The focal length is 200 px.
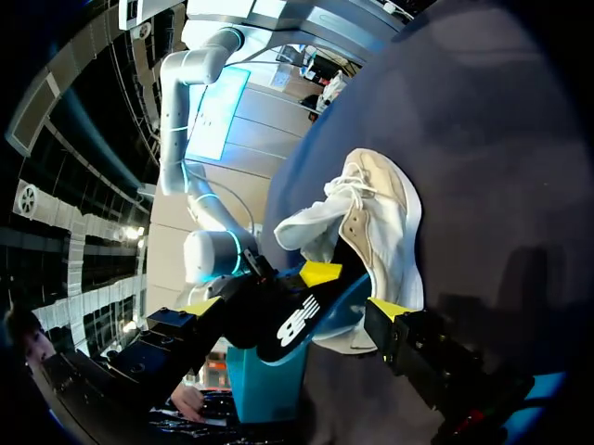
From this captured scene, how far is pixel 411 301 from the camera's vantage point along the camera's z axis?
175 millimetres

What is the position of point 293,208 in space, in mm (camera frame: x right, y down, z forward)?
(-5, -64, 656)

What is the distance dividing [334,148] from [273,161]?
6.645 ft

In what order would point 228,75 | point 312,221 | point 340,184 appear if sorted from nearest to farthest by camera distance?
1. point 312,221
2. point 340,184
3. point 228,75

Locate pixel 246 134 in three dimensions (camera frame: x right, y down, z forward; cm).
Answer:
(-63.7, -120.6, 230.4)

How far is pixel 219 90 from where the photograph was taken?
1.550 meters

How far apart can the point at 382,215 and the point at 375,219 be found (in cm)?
1.5

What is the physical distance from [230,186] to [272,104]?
4.649ft

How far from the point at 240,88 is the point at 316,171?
1777 mm

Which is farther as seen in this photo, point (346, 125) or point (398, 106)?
point (346, 125)

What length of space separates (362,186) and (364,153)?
0.079 m

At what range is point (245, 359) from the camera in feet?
1.059

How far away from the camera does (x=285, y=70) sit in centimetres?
225.1

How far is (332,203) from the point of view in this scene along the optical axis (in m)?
0.198

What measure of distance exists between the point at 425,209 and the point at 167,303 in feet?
8.810

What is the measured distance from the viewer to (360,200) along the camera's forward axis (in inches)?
7.50

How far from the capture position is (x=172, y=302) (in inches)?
78.23

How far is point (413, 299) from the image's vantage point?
0.577 ft

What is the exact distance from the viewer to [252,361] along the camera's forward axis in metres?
0.326

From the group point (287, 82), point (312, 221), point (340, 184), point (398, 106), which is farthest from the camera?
point (287, 82)

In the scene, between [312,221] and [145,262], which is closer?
[312,221]

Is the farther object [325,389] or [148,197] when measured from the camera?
[148,197]

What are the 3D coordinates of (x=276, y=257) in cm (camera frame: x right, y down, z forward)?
(-7.2, 11.3, 73.4)
